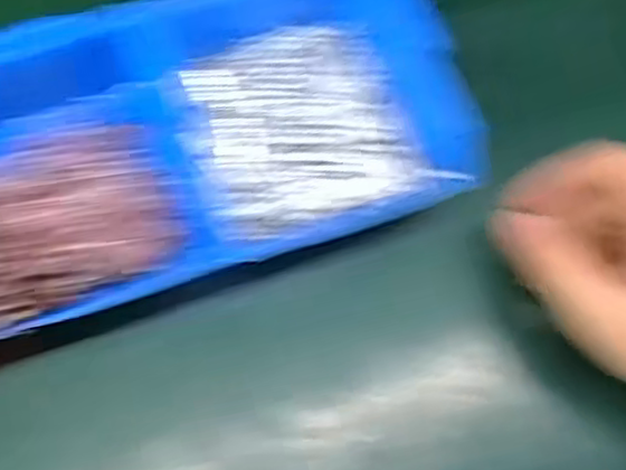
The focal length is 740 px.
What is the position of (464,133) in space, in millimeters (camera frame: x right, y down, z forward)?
(71, -49, 368)

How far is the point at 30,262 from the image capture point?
12.49 inches

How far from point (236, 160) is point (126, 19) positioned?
0.090m

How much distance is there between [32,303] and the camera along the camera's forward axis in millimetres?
316

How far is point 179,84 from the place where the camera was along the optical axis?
38.8 cm

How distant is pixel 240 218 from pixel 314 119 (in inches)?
2.69

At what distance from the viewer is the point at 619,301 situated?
34.6cm

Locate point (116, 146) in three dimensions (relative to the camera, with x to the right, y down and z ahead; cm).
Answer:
(-10.1, -4.6, 37.2)

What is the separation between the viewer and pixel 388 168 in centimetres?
37.8

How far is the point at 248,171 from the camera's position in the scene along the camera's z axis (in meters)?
0.384

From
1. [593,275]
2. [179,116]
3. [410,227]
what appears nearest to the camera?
[593,275]

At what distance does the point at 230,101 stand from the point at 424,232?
0.423 feet

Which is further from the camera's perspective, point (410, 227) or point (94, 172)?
point (410, 227)

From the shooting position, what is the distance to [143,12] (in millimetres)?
361

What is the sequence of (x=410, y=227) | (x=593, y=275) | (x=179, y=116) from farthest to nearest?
(x=410, y=227), (x=179, y=116), (x=593, y=275)

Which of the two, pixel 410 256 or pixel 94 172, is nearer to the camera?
pixel 94 172

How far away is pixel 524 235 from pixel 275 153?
0.127 m

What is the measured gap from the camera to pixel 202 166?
38.2cm

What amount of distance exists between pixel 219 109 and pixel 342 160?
7.1 cm

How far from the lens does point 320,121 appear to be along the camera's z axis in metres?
0.394

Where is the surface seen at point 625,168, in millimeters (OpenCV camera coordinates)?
(133, -29, 344)

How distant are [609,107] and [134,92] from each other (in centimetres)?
79.3

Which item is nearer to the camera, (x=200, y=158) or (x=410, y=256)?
(x=200, y=158)
